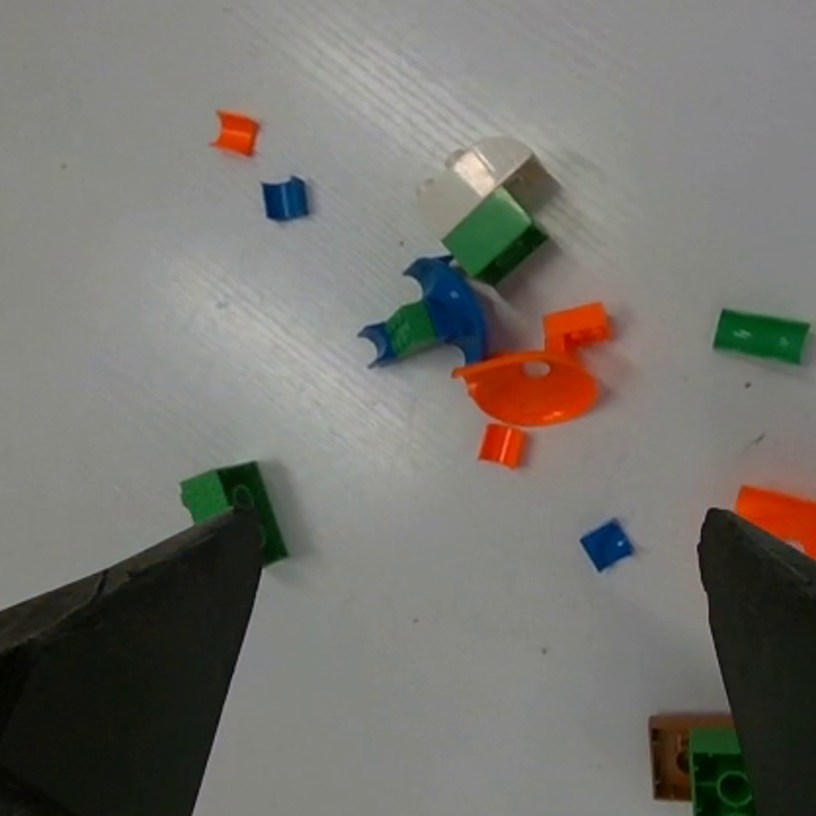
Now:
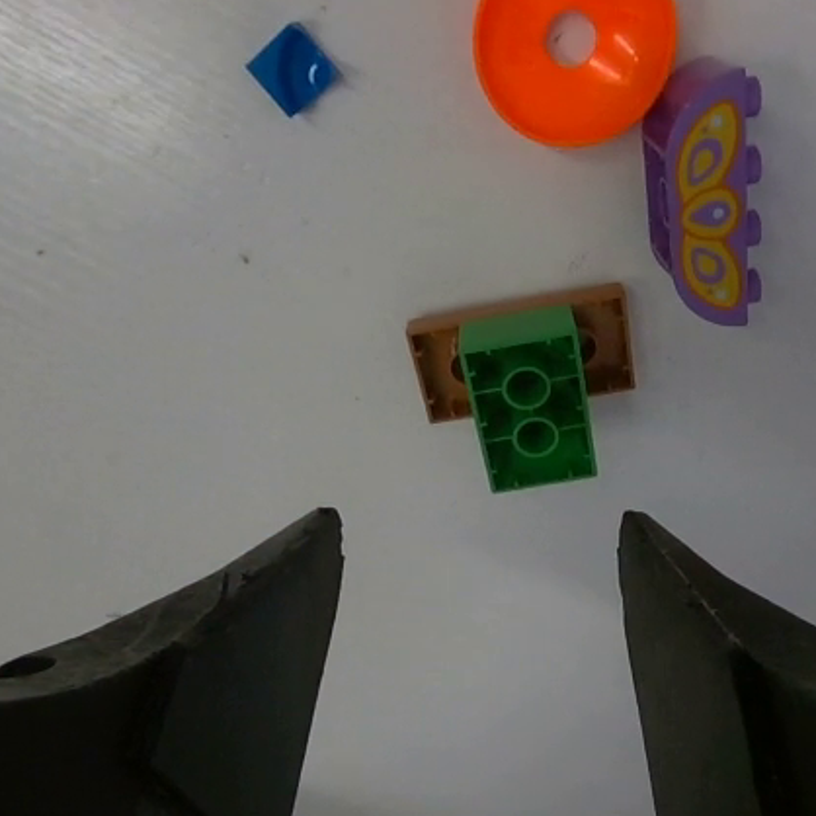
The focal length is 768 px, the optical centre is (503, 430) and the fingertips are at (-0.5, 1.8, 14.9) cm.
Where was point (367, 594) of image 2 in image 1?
out of view
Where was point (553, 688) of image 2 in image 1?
out of view
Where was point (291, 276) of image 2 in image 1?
[573, 668]
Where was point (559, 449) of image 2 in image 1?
out of view
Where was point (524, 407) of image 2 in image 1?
[731, 803]
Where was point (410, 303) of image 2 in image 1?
[654, 703]
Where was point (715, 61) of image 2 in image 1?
out of view
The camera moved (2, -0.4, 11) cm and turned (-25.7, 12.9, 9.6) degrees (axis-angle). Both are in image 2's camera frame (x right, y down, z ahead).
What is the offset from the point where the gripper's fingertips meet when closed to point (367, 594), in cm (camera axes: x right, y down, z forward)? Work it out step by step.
In image 1: out of view, so can't triangulate
Depth by eye ≈ 28.7 cm
Right of the camera = (x - centre x) · depth / focal length = (367 - 503) · 28.7 / 768 = -5.1 cm
Down from the camera = (y - centre y) · depth / focal length = (594 - 430) · 28.7 / 768 = 6.1 cm
From the fingertips = (right, down, depth) - fingertips = (-5.1, 6.1, 28.7) - (-0.5, 1.8, 14.9) = (-4.6, 4.3, 13.8) cm
Would closing now pinch that exact spot? no
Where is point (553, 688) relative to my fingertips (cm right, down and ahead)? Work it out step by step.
In image 1: out of view, so can't triangulate
Depth by eye ≈ 31.6 cm
Right of the camera = (x - centre x) · depth / focal length = (553 - 503) · 31.6 / 768 = 2.1 cm
Down from the camera = (y - centre y) · depth / focal length = (688 - 430) · 31.6 / 768 = 10.6 cm
From the fingertips = (right, down, depth) - fingertips = (2.1, 10.6, 31.6) - (-0.5, 1.8, 14.9) = (2.6, 8.8, 16.7) cm
Would closing now pinch that exact spot? no
